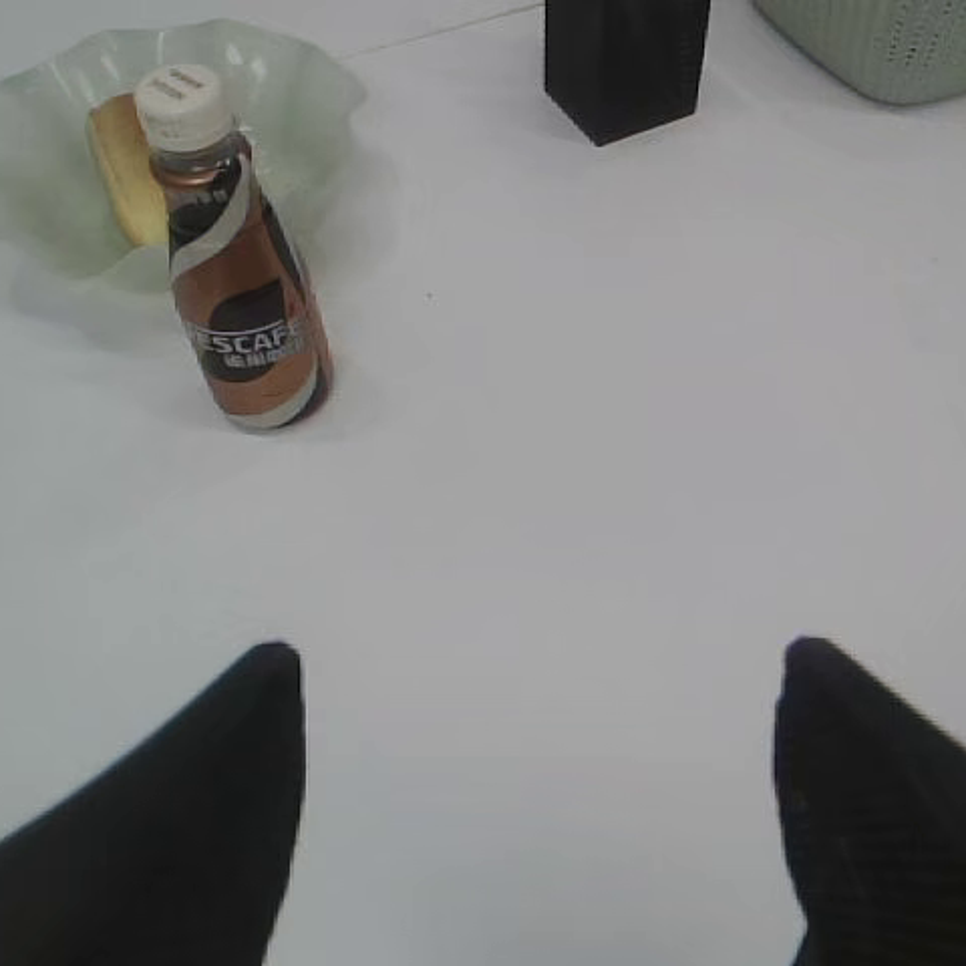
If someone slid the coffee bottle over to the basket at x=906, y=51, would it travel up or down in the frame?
Up

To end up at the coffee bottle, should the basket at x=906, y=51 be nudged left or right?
Left

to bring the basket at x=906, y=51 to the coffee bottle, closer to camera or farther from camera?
Closer

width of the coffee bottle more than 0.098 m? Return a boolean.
False

